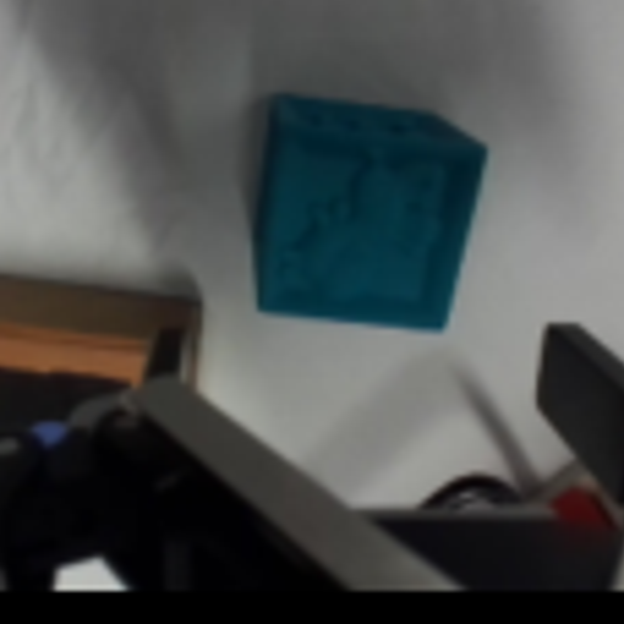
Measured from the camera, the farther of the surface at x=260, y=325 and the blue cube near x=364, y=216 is the surface at x=260, y=325.
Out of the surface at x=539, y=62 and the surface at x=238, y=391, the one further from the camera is the surface at x=238, y=391.
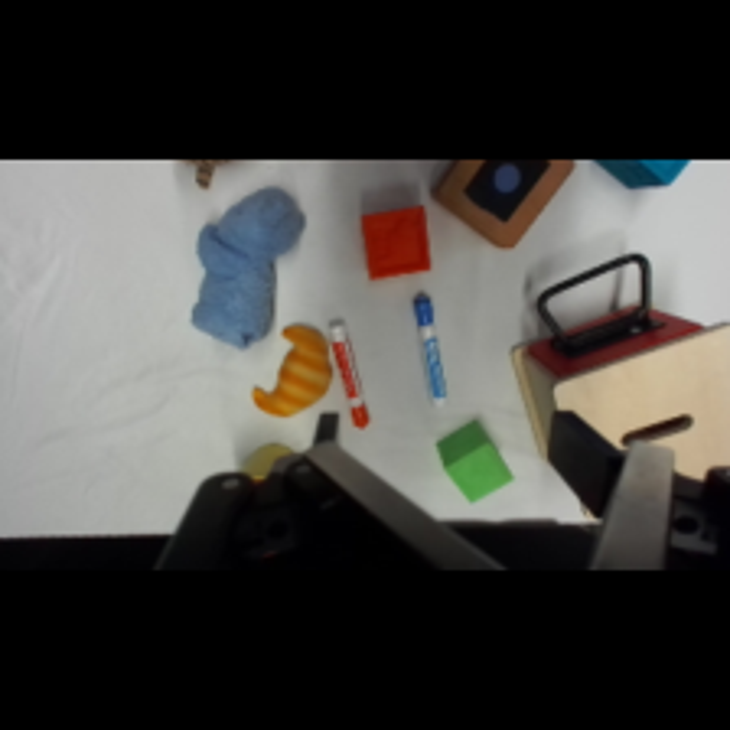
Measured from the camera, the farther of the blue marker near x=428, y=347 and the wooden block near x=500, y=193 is the blue marker.
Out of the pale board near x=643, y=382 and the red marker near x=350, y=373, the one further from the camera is the red marker.
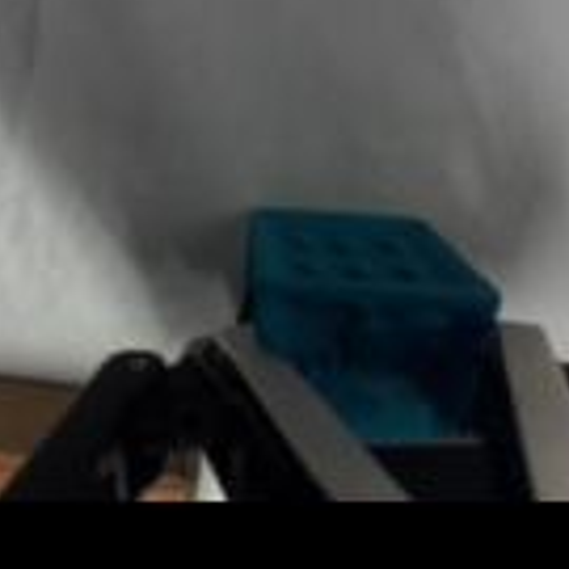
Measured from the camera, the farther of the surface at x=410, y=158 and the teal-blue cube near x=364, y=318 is the surface at x=410, y=158.
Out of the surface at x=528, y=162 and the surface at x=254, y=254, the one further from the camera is the surface at x=528, y=162.
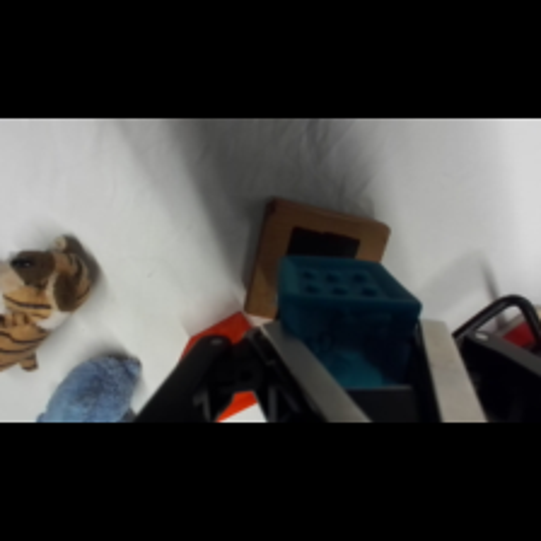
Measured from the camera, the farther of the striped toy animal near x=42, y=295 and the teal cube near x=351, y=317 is the striped toy animal.
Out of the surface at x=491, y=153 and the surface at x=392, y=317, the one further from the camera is the surface at x=491, y=153.
